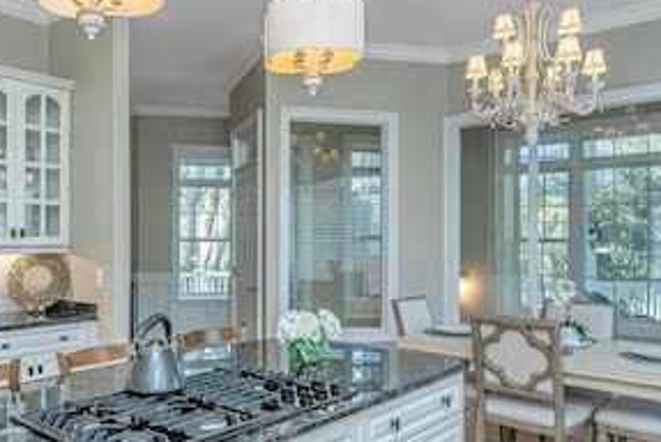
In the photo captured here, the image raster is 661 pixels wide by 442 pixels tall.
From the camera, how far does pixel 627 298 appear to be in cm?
505

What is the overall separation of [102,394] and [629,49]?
4478 millimetres

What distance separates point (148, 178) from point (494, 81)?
4.14m

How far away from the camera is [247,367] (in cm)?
224

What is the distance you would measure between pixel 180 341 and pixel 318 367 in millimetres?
813

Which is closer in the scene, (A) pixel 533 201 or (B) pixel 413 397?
(B) pixel 413 397

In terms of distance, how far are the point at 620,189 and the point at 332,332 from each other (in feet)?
11.9

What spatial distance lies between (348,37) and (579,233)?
12.2 feet

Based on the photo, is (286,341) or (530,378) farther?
(530,378)

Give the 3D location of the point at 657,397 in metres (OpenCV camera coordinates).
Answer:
(1.51, 0.85, 3.27)

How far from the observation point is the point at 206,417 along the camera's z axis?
5.10 feet

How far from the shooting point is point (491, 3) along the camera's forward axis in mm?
4480

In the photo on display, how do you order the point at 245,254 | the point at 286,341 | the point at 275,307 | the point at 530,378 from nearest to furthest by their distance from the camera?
the point at 286,341 < the point at 530,378 < the point at 275,307 < the point at 245,254

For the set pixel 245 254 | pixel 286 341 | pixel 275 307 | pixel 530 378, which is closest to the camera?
pixel 286 341

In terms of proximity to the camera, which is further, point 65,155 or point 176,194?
point 176,194

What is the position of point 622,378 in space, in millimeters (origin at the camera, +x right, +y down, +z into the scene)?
(1381, 777, 3323)

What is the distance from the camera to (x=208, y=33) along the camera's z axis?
4729 millimetres

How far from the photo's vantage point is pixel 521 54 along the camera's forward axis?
355 centimetres

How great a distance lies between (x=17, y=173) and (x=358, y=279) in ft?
9.51

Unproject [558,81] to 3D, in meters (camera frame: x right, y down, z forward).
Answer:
(1.21, -0.77, 3.74)

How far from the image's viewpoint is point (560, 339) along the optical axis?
138 inches

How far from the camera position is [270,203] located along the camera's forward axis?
495 cm

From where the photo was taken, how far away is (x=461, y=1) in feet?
14.4
